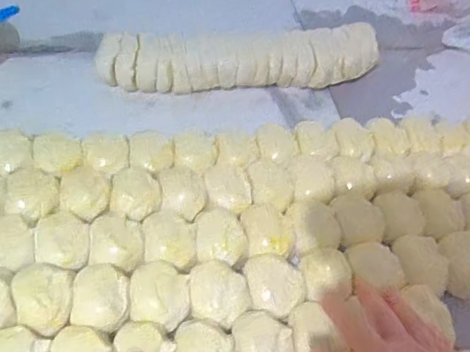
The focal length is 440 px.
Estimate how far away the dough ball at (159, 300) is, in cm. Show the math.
Opposite edges: (167, 262), (167, 332)
Physical span ≈ 6.0 cm
Apparent span = 332 - 262 = 70 px
Depth = focal length * physical span / apparent span = 440 * 6.0 / 70 = 37.7 cm
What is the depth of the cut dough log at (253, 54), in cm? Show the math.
Opposite edges: (95, 66), (378, 53)
Physical span ≈ 38.4 cm
Apparent span = sqrt((378 - 95)^2 + (66 - 53)^2) = 283 px
Depth = focal length * physical span / apparent span = 440 * 38.4 / 283 = 59.7 cm
